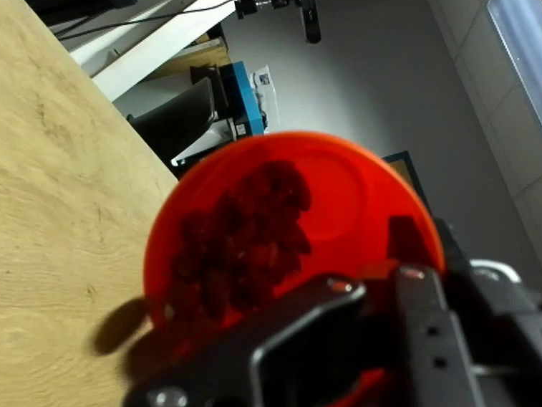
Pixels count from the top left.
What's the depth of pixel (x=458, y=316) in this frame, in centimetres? The distance between the lens and pixel (x=458, y=316) is 12.9 cm.
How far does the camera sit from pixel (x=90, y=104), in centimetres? The depth of pixel (x=90, y=104) is 60.8 cm.
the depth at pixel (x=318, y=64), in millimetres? Seen from the camera, pixel (x=318, y=64) lies at a depth of 4621 mm.
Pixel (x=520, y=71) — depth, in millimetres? From where the picture was taken, pixel (x=520, y=71) is about 3666 mm away.
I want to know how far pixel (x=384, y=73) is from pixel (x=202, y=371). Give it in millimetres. The straight-line distance between pixel (x=384, y=73) and pixel (x=202, y=371) is 4771 mm.
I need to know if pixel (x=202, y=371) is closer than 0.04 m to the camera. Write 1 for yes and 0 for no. 0
